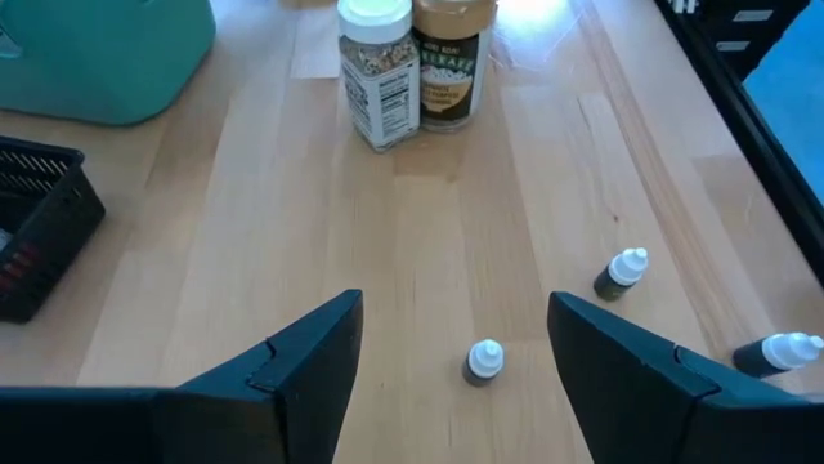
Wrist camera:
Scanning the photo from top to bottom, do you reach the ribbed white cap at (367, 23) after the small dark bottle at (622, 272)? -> no
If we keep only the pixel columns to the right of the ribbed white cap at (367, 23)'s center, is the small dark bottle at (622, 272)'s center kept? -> yes
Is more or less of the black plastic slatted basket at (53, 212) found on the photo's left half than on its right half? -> more
